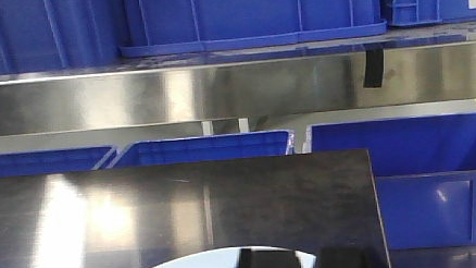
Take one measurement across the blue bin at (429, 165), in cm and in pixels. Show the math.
Physical span: about 32.5 cm
Edge pixels: (426, 116), (434, 247)
Span in pixels = sqrt((434 - 426)^2 + (247 - 116)^2) = 131 px
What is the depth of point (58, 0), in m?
0.61
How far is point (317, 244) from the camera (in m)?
0.41
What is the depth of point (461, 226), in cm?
115.7
